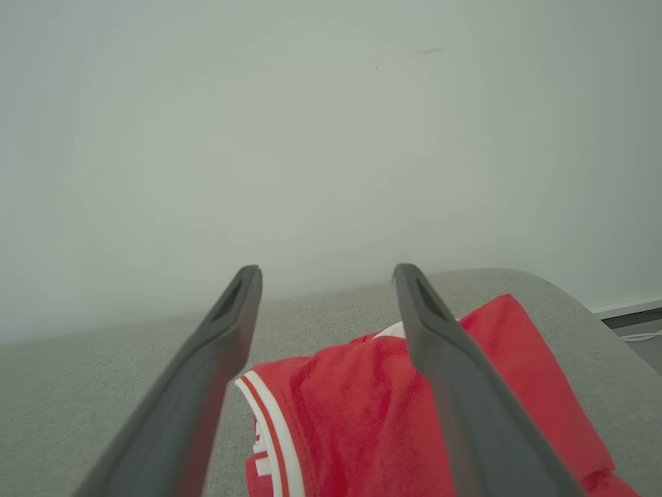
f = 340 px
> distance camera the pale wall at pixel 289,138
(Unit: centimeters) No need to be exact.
43 centimeters
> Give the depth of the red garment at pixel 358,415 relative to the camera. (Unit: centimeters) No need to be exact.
20 centimeters
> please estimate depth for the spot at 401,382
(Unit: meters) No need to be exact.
0.22 meters
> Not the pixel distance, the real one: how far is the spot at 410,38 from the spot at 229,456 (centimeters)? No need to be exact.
44 centimeters
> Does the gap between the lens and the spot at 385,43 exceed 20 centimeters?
Yes
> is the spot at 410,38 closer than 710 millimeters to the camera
Yes
